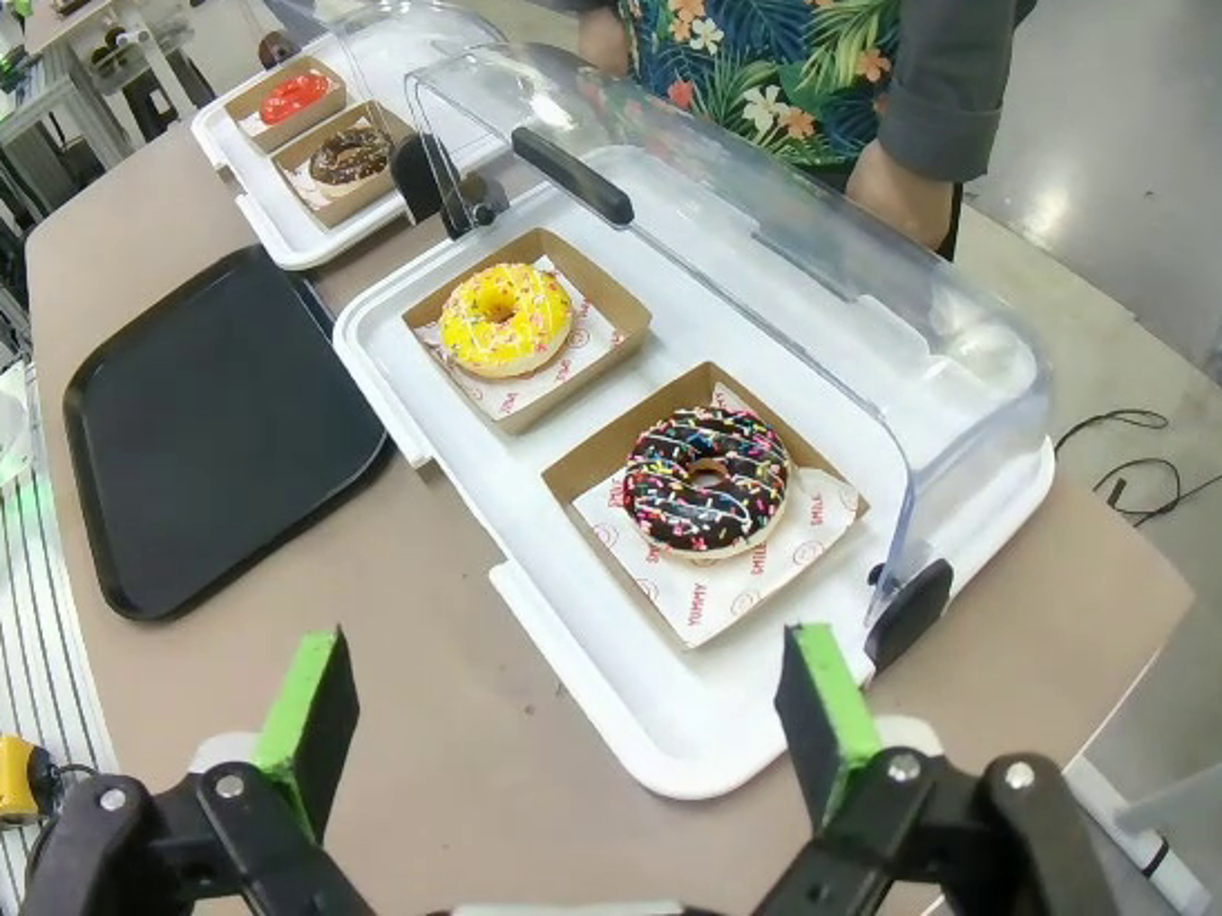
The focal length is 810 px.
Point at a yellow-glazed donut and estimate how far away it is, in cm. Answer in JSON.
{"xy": [506, 318], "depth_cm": 57.4}
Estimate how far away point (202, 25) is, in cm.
347.6
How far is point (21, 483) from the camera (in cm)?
87.5
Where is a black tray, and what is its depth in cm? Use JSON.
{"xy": [224, 425], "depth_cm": 62.1}
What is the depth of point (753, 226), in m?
0.355
